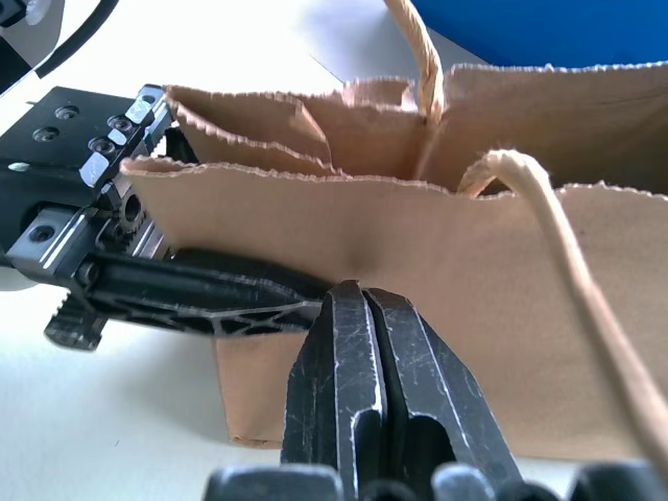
Question: How far is the spot at (630,271) from me, looking through this camera in cm? A rough figure will do.
Answer: 9

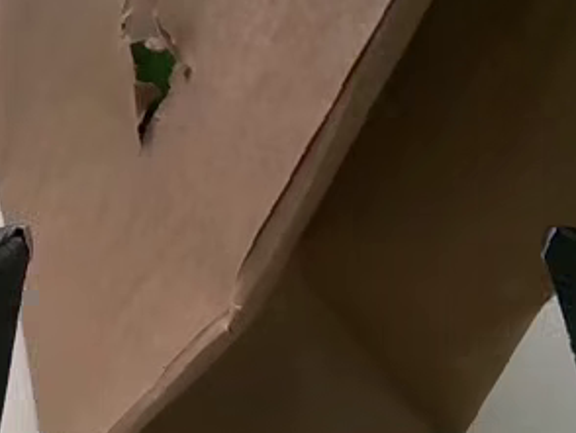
Question: How far is the spot at (314,130) from me, looking through this camera in cm? A rough figure will do.
Answer: 10

